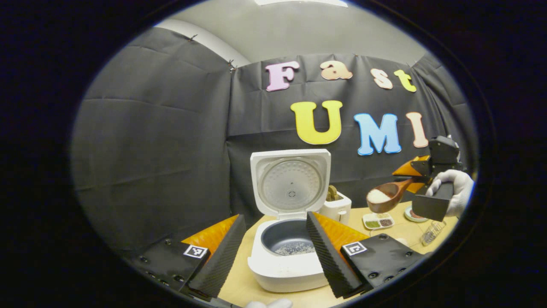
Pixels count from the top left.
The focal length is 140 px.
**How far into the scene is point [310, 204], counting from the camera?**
46.5 cm

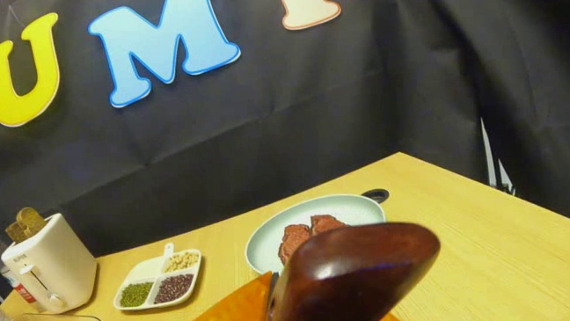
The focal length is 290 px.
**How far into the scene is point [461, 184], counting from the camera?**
38.1 cm

